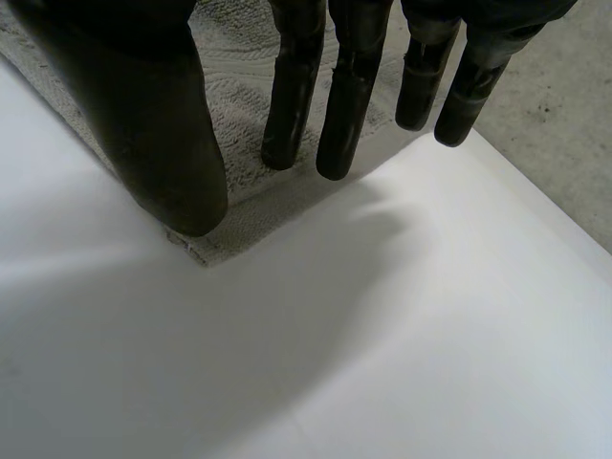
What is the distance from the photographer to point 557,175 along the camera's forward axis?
1.652ft

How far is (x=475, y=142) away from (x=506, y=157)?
3.06 inches

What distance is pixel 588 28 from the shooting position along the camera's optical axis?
462 millimetres

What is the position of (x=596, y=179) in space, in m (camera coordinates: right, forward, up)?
(0.376, 0.478, 0.060)

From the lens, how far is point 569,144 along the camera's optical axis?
0.49m

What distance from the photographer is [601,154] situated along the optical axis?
0.47 meters

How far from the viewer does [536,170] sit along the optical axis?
519mm

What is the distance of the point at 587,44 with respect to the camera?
46.4 cm

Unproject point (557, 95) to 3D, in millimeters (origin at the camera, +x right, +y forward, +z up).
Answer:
(336, 491, 173)

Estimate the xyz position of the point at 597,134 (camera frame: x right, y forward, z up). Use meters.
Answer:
(0.372, 0.470, 0.116)

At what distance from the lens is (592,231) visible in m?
0.49

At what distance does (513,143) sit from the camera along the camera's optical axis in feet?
1.75

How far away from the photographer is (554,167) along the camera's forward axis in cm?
50.6
